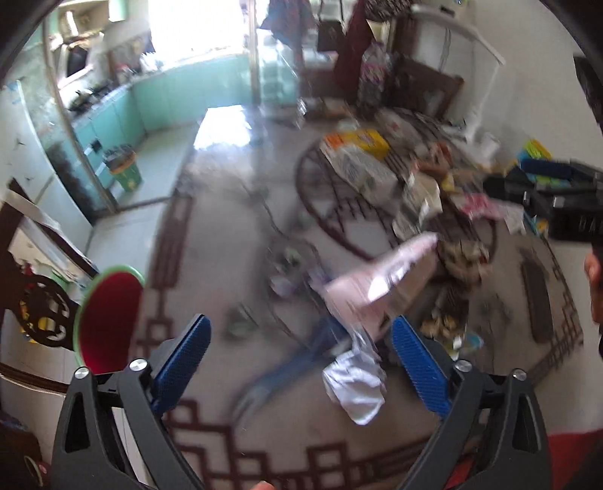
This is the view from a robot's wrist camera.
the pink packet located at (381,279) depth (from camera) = 9.7 in
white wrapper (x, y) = (356,385)
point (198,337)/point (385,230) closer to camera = point (198,337)
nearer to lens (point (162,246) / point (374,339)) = point (374,339)
